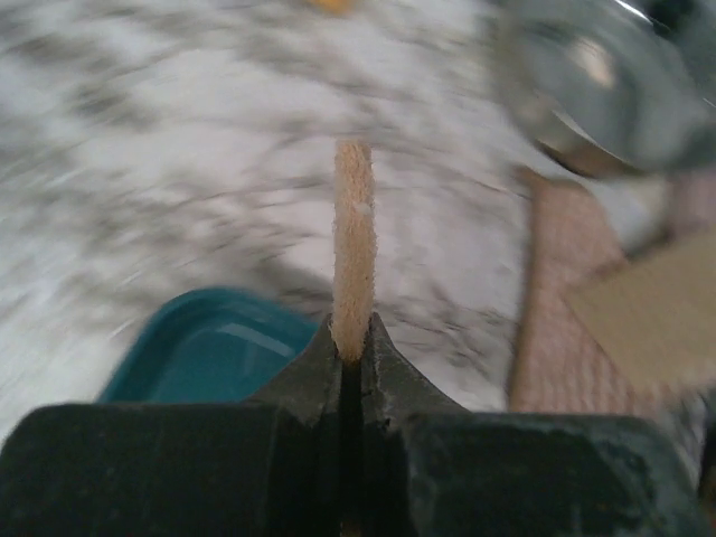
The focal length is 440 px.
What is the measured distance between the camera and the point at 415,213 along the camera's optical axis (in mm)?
385

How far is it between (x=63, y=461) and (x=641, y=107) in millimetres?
576

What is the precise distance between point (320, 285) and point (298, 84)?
18.1 centimetres

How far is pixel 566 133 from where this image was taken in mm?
357

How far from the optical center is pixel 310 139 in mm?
377

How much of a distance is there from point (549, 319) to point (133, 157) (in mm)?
364

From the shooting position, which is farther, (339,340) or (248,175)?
(248,175)

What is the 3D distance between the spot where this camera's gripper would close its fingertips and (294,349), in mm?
189

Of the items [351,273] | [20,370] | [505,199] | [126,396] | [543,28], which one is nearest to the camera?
[351,273]

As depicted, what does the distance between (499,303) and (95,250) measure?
324 mm

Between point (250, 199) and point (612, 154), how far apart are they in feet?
0.96

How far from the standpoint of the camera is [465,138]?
16.37 inches

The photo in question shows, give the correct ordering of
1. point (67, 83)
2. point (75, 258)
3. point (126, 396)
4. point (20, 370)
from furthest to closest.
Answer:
1. point (67, 83)
2. point (75, 258)
3. point (20, 370)
4. point (126, 396)

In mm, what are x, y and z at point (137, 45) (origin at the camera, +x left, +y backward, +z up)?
(184, -358, 186)

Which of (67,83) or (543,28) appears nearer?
(67,83)

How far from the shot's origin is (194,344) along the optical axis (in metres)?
0.31

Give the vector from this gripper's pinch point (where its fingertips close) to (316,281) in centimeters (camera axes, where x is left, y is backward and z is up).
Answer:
(2.9, -20.1, 1.0)

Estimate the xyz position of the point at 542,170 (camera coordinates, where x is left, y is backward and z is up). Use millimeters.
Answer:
(-177, -425, 98)

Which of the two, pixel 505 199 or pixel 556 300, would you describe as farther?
pixel 505 199

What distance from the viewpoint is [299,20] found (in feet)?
1.31

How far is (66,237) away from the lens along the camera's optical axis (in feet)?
1.02

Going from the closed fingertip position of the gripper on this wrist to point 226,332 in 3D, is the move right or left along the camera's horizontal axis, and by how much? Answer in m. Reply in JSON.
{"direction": "left", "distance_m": 0.093}

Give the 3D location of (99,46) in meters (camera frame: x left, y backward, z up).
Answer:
(0.211, -0.350, 0.181)

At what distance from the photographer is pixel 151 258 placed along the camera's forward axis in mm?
324

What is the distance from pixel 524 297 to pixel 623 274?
0.276 feet

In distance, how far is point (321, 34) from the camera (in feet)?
1.32

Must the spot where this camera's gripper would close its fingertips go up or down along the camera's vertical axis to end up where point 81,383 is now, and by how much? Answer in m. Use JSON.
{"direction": "down", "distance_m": 0.058}
